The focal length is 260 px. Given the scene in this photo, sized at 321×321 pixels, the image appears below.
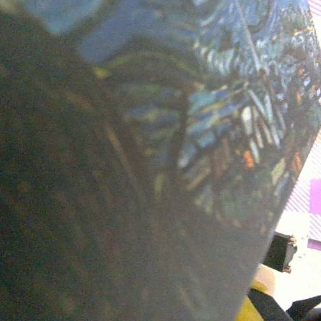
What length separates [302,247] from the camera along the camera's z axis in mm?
185

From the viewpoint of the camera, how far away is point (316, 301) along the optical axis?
8.85 inches

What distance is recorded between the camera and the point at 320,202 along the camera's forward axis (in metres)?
0.674

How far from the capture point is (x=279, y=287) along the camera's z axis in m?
0.186

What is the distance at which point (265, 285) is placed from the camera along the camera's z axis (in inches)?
7.16

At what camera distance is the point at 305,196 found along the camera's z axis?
68.5 centimetres
